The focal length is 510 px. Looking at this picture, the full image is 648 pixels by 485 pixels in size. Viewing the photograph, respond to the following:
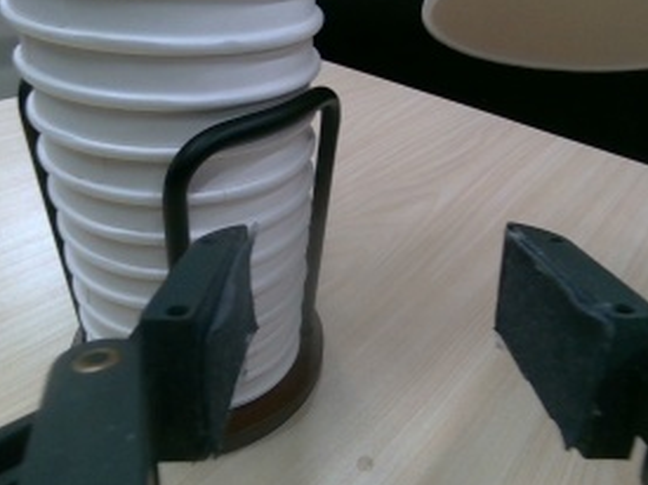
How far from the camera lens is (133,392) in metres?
0.064

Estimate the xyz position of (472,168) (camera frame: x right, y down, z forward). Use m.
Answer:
(0.118, -0.059, 0.406)

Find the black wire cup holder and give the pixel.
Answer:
(250, 125)

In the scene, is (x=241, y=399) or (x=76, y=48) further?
(x=241, y=399)

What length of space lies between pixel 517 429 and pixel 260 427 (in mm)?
105

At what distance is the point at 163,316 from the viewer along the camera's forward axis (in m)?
0.075

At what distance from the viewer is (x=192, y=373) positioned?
76mm

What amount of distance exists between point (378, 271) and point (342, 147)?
16.2 centimetres

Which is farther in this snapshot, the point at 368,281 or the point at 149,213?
the point at 368,281

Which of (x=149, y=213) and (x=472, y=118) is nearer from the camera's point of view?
(x=149, y=213)

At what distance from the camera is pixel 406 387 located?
8.81 inches

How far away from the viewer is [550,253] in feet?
0.290

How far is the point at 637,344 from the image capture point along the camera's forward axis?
0.230 feet

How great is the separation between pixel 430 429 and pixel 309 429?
0.159ft

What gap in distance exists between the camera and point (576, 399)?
78 millimetres

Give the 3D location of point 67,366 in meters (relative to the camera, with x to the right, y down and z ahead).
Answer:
(-0.035, 0.017, 0.069)

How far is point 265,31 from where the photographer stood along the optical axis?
0.412 feet

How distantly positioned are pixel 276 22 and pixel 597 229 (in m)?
0.294
